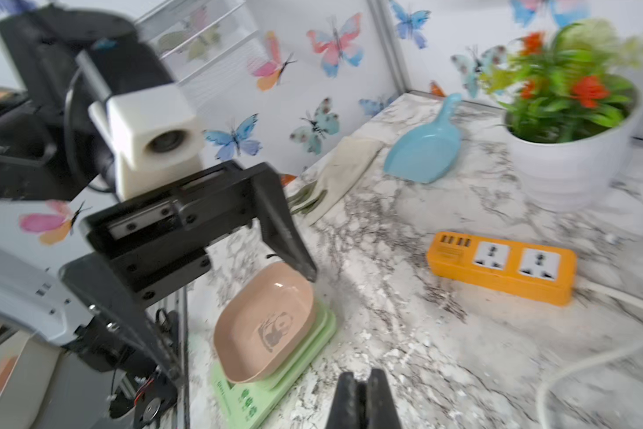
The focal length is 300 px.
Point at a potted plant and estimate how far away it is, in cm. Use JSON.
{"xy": [573, 116], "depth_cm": 30.4}
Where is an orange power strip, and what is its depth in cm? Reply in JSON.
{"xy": [526, 270], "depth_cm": 32.0}
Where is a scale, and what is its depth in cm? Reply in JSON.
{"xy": [247, 401], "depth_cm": 37.6}
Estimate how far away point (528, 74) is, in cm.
29.2
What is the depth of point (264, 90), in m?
0.71
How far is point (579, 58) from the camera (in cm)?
27.1
